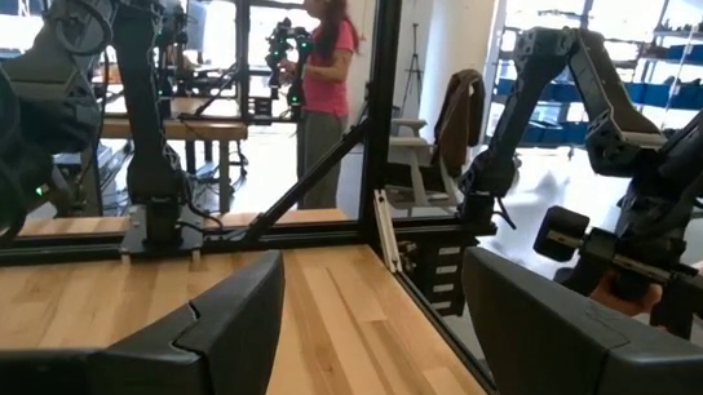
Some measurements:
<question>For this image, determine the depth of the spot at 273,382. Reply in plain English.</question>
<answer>From the viewpoint of this photo, the spot at 273,382 is 0.44 meters away.</answer>
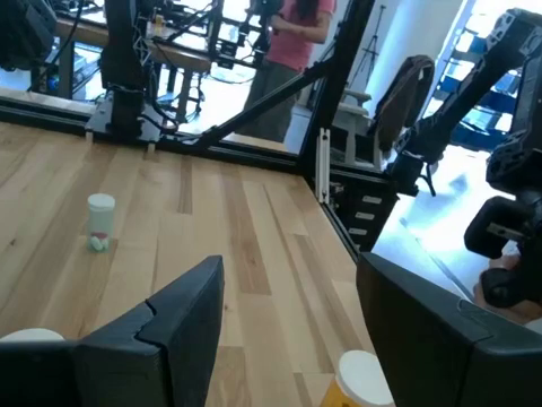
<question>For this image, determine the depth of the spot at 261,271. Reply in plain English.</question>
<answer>From the viewpoint of this photo, the spot at 261,271 is 0.45 meters away.</answer>
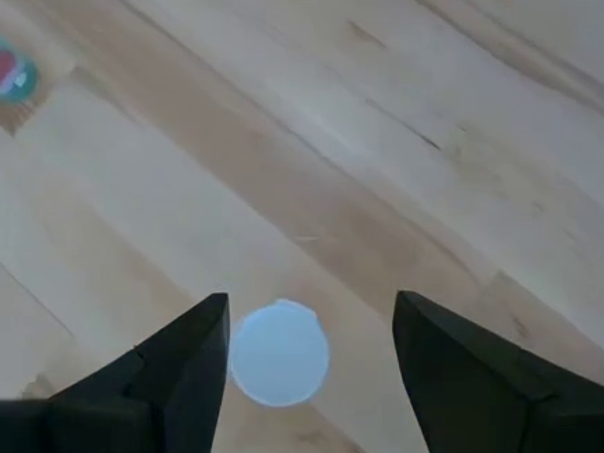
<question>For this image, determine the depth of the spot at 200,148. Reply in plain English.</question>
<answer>From the viewpoint of this photo, the spot at 200,148 is 0.19 meters away.</answer>
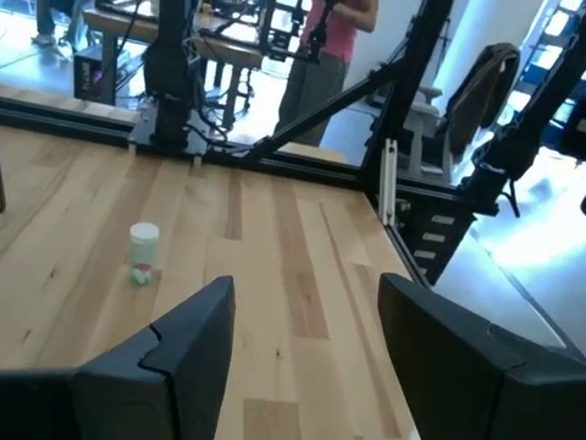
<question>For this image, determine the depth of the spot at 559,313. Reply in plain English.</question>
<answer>From the viewpoint of this photo, the spot at 559,313 is 2.31 meters away.</answer>
